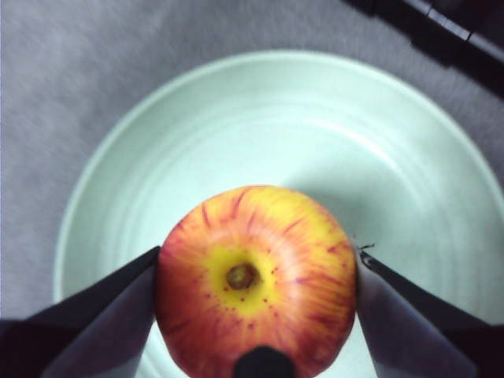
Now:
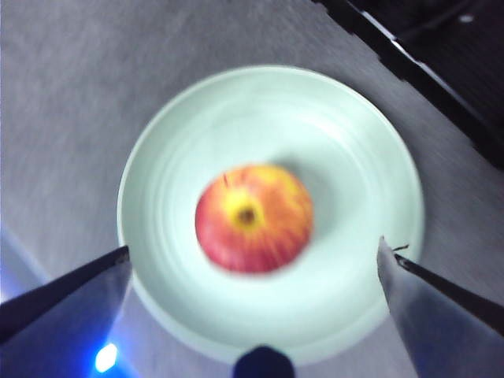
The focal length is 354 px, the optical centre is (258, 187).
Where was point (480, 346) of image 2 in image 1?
on the gripper
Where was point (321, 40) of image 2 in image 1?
[332, 28]
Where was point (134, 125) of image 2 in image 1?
[96, 147]
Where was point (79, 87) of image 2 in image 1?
[34, 107]
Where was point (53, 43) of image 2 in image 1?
[9, 59]
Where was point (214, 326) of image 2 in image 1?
out of view
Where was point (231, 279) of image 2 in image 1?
out of view
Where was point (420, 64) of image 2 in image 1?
[469, 38]
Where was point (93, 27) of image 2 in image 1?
[55, 37]
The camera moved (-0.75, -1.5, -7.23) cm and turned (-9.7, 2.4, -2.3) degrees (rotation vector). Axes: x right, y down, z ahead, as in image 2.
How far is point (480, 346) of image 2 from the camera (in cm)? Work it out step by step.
In image 1: it moves with the camera, so can't triangulate
Depth by eye ≈ 8.1 cm
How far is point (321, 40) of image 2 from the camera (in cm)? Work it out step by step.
In image 1: (332, 28)
Lens distortion: small
Without the rotation = (332, 28) rotated by (9.7, -2.4, 2.3) degrees = (331, -46)
Disparity in y = -46 - 40 = -86 px
Pixels from centre = -46 - 187 = -233 px
Depth = (focal length · move down - pixels from centre · move ahead) / disparity = (354 · (-1.5) - (-233) · (-7.23)) / (-86) = (-531 - 1684.59) / (-86) = -2215.59 / (-86) = 25.8 cm
